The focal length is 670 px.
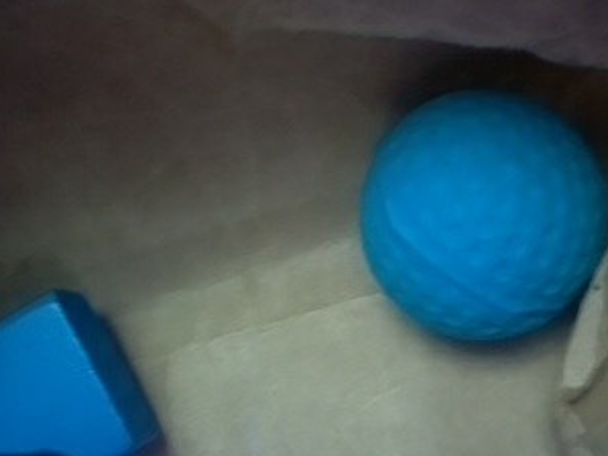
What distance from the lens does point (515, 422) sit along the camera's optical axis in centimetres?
11.2

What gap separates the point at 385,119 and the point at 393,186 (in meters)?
0.021

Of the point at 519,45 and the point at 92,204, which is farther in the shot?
the point at 92,204

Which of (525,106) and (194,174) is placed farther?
(194,174)

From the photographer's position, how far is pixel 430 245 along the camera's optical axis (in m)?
0.094

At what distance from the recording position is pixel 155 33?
98mm

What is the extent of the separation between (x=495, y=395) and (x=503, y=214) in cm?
3.9

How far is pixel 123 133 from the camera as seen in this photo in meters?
0.113

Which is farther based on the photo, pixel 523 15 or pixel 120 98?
pixel 120 98

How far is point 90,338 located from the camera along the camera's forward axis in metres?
0.111

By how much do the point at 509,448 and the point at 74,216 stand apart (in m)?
0.086

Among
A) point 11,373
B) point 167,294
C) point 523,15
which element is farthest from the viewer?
point 167,294

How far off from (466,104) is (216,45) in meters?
0.038

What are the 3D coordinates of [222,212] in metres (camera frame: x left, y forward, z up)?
(0.015, 0.125, 0.003)

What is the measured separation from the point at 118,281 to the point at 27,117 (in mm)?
36

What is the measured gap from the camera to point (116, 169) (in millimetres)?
118

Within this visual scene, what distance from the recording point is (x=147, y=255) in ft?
0.417

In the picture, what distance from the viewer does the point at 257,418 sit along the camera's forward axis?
11.8cm

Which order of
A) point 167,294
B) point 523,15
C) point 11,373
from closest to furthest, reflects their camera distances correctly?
point 523,15 → point 11,373 → point 167,294

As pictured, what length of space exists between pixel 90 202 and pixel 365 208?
0.163ft

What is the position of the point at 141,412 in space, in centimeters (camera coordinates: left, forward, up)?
(2.8, 11.4, -3.1)

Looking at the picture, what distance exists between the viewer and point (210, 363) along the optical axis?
12.2cm

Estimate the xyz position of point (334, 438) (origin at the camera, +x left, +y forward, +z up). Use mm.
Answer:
(-5, 115, -36)
